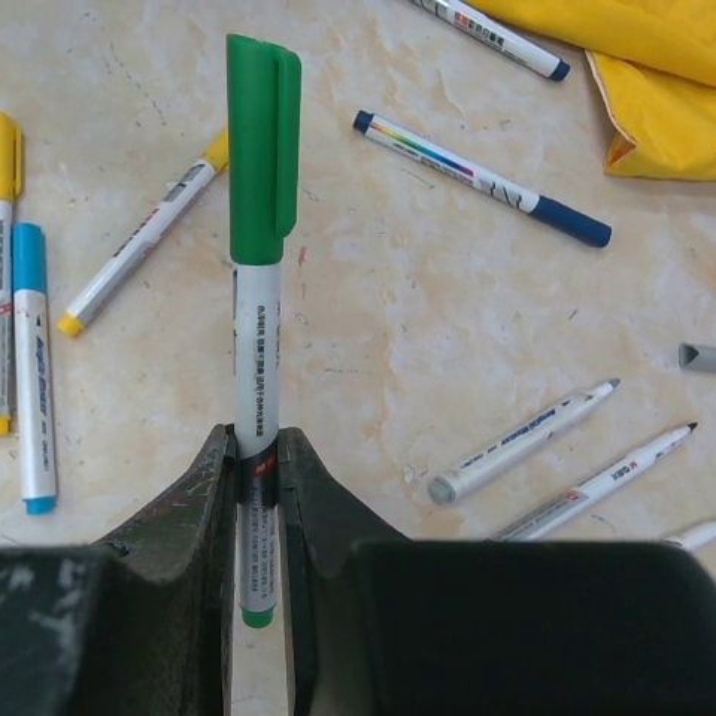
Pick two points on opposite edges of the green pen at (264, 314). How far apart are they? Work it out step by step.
Actual size ≈ 12.9 cm
Edges: (264, 42), (264, 625)
Size in pixels = 625 - 42 = 583 px
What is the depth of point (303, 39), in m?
0.296
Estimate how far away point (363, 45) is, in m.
0.301
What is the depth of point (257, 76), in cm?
10.3
